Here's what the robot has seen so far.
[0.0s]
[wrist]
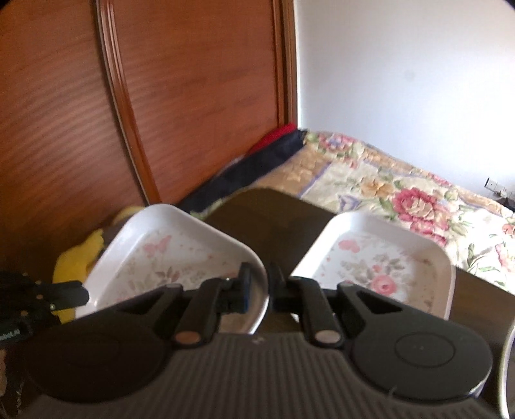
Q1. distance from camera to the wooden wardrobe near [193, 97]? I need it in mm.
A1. 645 millimetres.

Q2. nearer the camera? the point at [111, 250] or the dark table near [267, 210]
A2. The point at [111, 250].

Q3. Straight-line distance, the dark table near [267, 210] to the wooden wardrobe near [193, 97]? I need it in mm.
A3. 540 millimetres.

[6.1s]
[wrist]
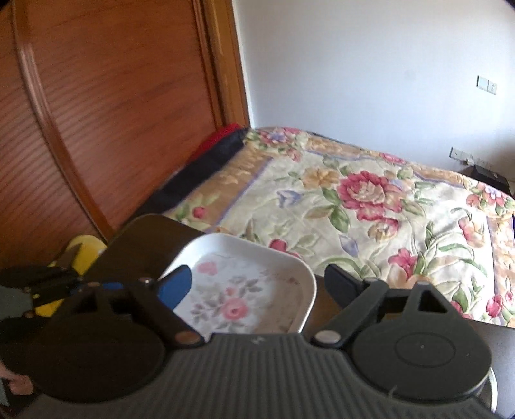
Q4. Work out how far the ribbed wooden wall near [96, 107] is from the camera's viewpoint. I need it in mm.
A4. 522 millimetres.

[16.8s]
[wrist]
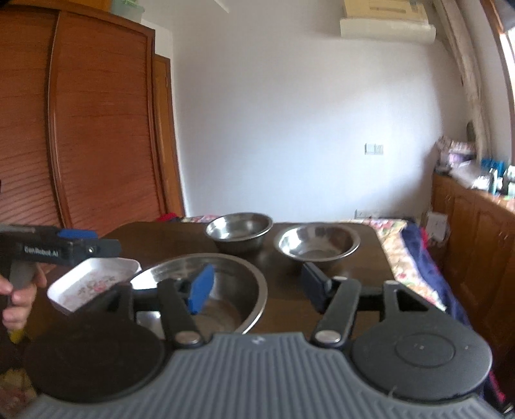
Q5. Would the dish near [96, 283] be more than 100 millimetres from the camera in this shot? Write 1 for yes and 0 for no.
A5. 1

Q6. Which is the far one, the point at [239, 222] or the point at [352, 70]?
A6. The point at [352, 70].

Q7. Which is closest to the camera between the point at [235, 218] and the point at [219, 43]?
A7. The point at [235, 218].

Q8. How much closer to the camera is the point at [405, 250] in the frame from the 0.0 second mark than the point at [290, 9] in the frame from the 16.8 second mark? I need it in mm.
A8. 1324 millimetres.

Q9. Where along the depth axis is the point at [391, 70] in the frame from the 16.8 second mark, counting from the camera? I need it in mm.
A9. 1484 millimetres.

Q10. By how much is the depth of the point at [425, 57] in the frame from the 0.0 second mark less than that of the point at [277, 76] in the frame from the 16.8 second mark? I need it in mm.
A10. 789 millimetres.

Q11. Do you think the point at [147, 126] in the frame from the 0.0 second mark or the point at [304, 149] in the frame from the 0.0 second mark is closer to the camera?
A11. The point at [147, 126] in the frame from the 0.0 second mark.

